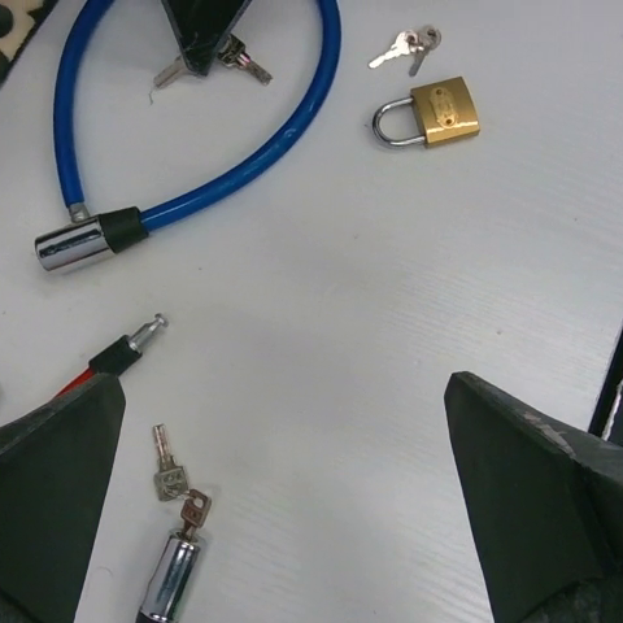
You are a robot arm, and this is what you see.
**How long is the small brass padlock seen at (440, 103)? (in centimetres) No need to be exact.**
That's around 6 centimetres.

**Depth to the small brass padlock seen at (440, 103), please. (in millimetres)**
The depth is 322 millimetres.

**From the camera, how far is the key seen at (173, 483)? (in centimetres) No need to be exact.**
The depth is 30 centimetres.

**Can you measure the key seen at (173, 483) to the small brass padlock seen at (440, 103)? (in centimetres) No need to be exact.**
It comes to 26 centimetres.

